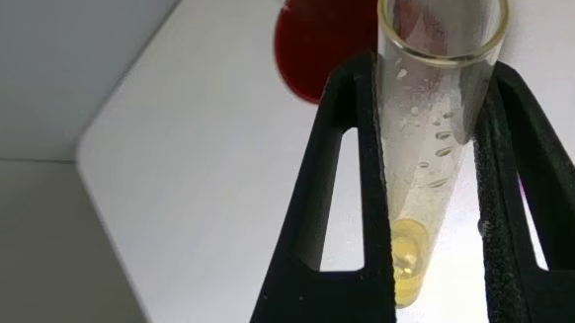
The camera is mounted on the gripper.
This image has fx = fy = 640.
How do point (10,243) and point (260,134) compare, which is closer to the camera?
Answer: Point (260,134)
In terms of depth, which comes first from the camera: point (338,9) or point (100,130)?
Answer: Point (338,9)
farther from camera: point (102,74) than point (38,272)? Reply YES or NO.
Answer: NO
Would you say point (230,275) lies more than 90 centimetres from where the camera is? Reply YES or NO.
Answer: NO
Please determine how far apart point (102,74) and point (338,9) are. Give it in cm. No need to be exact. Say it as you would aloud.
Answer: Thirty-one centimetres
